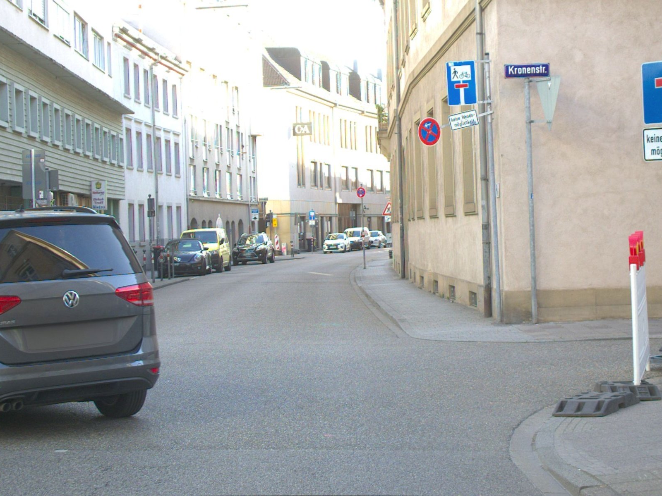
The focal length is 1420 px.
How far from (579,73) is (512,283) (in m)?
3.15

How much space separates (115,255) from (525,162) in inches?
448

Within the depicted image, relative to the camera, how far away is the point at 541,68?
20.0 m

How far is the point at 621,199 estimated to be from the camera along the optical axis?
20.4 m

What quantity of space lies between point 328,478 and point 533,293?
12377mm

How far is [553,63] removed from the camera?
2035 centimetres

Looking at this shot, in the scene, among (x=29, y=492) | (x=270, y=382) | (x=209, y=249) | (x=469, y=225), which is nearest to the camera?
(x=29, y=492)

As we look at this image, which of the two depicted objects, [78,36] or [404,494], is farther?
[78,36]

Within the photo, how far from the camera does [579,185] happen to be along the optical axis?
20.4 meters

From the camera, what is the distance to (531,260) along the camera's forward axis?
20403 millimetres

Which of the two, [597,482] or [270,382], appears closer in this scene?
[597,482]

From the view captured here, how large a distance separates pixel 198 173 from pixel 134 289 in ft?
202

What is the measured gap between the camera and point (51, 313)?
954 centimetres

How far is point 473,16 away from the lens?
77.5 feet

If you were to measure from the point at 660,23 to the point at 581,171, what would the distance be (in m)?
2.39

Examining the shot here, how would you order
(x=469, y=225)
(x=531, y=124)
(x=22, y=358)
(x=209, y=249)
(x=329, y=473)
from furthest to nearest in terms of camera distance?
(x=209, y=249), (x=469, y=225), (x=531, y=124), (x=22, y=358), (x=329, y=473)

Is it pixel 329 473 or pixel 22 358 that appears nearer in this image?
pixel 329 473

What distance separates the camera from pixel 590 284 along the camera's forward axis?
20.4 meters

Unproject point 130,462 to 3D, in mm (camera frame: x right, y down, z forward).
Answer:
(-1258, 1342, 8904)

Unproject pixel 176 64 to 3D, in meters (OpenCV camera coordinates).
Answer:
(-7.27, -8.57, 66.43)

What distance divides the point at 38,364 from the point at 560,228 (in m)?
12.2

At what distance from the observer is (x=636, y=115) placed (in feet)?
67.0

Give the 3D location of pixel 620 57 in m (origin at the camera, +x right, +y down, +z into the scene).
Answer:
(4.15, -2.72, 20.41)
